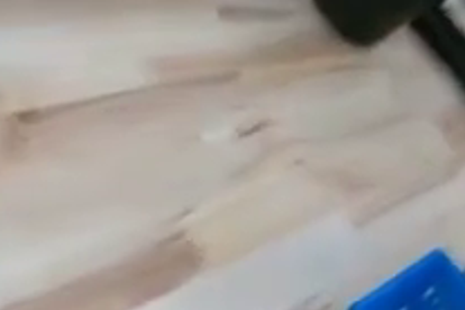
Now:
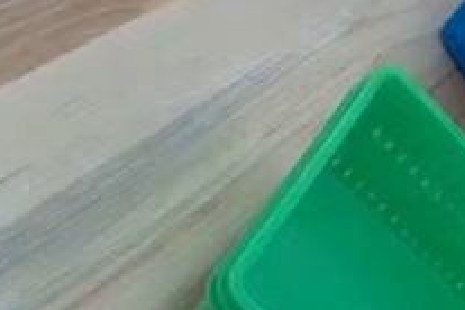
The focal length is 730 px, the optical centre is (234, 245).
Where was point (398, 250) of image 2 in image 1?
out of view
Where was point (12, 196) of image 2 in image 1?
out of view
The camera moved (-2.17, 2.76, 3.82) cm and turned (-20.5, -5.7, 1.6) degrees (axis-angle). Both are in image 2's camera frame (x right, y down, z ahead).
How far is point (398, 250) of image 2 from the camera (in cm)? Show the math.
In image 1: out of view, so can't triangulate
Depth by eye: about 31.4 cm
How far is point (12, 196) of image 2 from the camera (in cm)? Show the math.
In image 1: out of view, so can't triangulate
Depth by eye: about 25.6 cm
